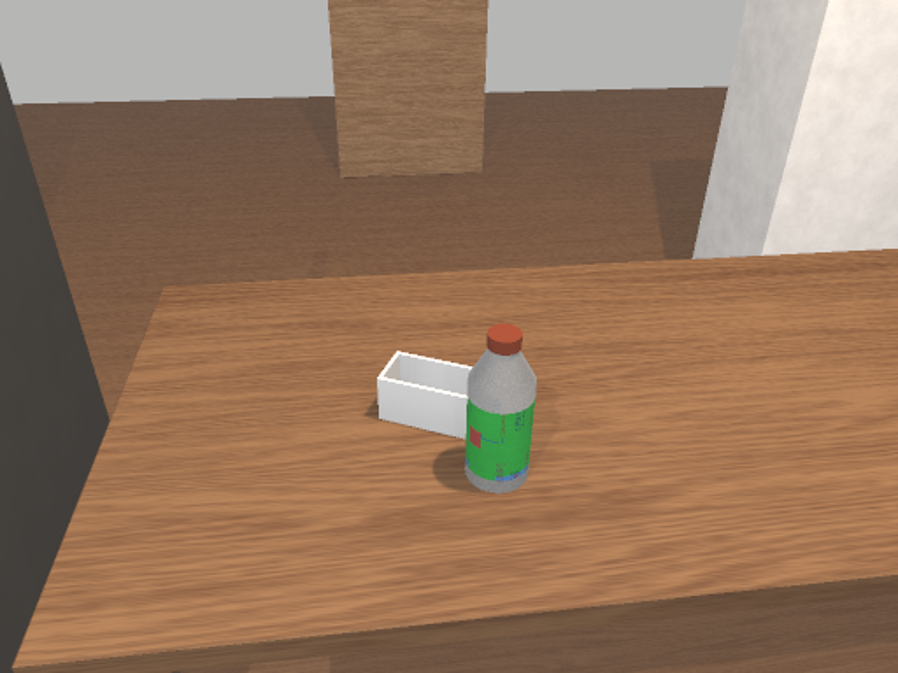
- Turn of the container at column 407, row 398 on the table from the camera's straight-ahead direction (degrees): 71
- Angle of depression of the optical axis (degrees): 33
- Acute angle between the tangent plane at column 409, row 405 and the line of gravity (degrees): 0
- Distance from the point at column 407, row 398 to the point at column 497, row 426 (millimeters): 134
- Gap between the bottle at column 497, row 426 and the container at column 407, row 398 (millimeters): 20
